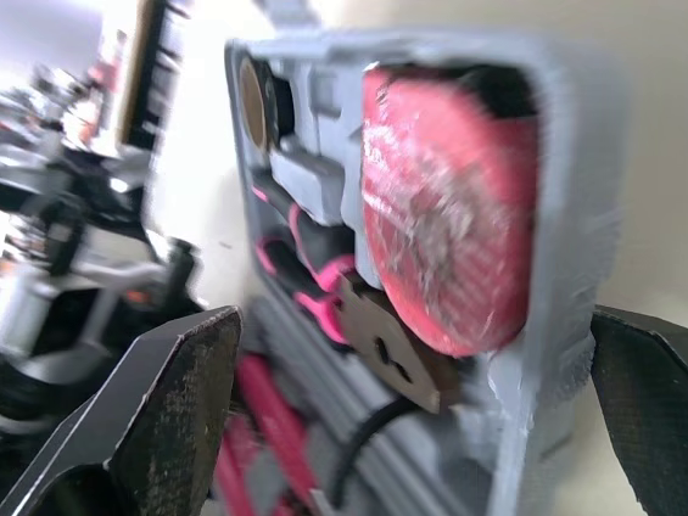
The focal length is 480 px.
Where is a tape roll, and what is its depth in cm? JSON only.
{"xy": [255, 105], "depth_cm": 18.9}
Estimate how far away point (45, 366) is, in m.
0.227
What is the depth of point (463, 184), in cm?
7.9
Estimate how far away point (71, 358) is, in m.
0.235
